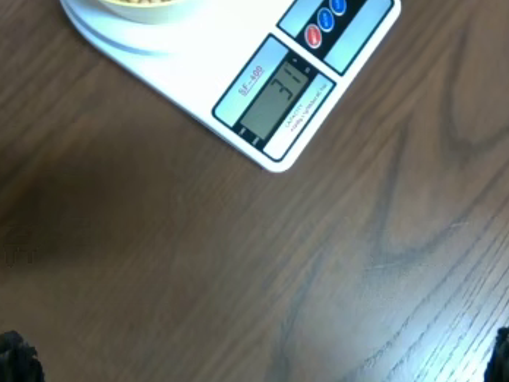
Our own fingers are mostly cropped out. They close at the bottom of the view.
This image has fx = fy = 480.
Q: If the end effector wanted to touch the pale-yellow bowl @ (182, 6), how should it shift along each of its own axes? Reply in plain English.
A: It needs 4.6 cm to the left, 5.3 cm up and 21.0 cm forward.
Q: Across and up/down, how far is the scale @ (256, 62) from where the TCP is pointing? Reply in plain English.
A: Roughly 0.6 cm to the left and 1.6 cm up.
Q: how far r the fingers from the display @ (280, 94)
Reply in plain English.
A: The gap is 23.9 cm.
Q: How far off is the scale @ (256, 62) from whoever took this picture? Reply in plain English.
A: That's 31.0 cm.
